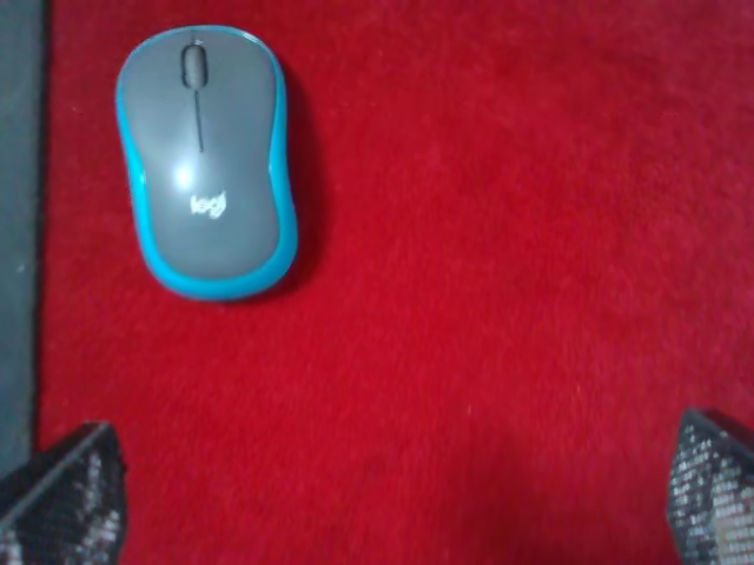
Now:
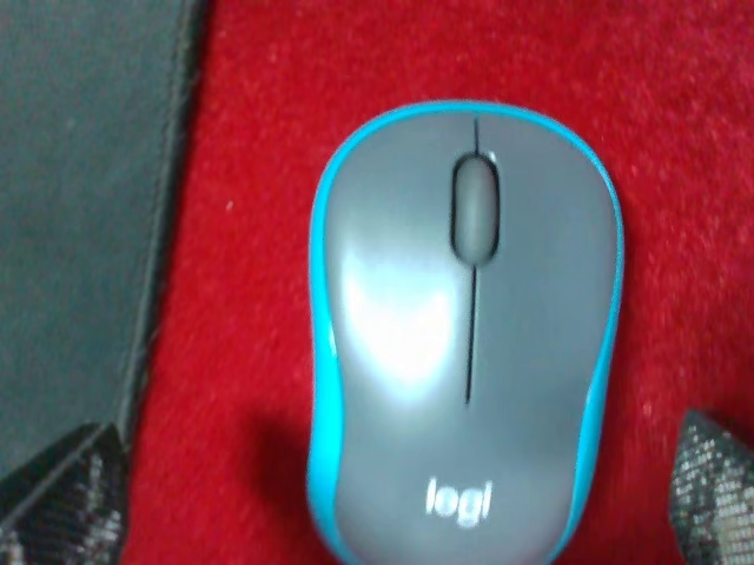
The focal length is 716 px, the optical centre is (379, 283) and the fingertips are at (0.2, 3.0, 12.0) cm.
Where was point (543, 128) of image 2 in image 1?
[229, 30]
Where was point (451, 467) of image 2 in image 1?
[202, 187]
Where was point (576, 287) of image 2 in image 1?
[251, 96]
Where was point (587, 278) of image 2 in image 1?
[256, 92]
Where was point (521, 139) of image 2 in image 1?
[217, 36]
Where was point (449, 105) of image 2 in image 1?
[180, 29]
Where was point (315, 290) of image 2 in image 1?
[123, 132]
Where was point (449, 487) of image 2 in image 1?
[203, 199]
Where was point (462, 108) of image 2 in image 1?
[186, 29]
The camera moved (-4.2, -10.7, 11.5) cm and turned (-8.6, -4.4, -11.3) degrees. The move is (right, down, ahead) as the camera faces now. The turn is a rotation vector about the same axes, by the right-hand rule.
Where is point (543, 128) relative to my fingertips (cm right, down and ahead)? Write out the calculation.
Same point in image 1: (229, 30)
Lens distortion: small
Without the rotation = (229, 30) rotated by (8.6, 4.4, 11.3) degrees = (343, -116)
Disparity in y = -116 - 128 = -244 px
Pixels from centre = -116 - 283 = -399 px
Depth = (focal length * move down - pixels from centre * move ahead) / disparity = (716 * (-10.7) - (-399) * 11.5) / (-244) = (-7661.2 - (-4588.5)) / (-244) = -3072.7 / (-244) = 12.6 cm
Right of the camera = (x - centre x) * depth / focal length = (543 - 379) * 12.6 / 716 = 2.9 cm
Down from the camera = (y - centre y) * depth / focal length = (128 - 283) * 12.6 / 716 = -2.7 cm
From the fingertips = (right, down, depth) - fingertips = (2.9, -2.7, 12.6) - (0.2, 3.0, 12.0) = (2.7, -5.7, 0.6) cm
Would closing now pinch that exact spot? no
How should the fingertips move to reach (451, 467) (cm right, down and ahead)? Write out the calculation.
Same point in image 1: (202, 187)
Lens distortion: small
Without the rotation = (202, 187) rotated by (8.6, 4.4, 11.3) degrees = (287, 49)
Disparity in y = 49 - 467 = -418 px
Pixels from centre = 49 - 283 = -234 px
Depth = (focal length * move down - pixels from centre * move ahead) / disparity = (716 * (-10.7) - (-234) * 11.5) / (-418) = (-7661.2 - (-2691)) / (-418) = -4970.2 / (-418) = 11.9 cm
Right of the camera = (x - centre x) * depth / focal length = (451 - 379) * 11.9 / 716 = 1.2 cm
Down from the camera = (y - centre y) * depth / focal length = (467 - 283) * 11.9 / 716 = 3.1 cm
From the fingertips = (right, down, depth) - fingertips = (1.2, 3.1, 11.9) - (0.2, 3.0, 12.0) = (1.0, 0.1, -0.1) cm
Would closing now pinch that exact spot? yes
